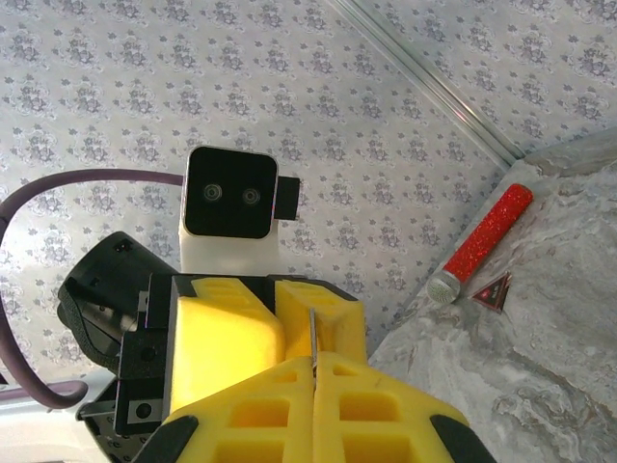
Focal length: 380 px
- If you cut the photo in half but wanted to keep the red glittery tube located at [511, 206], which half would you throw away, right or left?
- Left
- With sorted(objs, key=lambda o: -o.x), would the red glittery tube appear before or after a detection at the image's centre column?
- Before
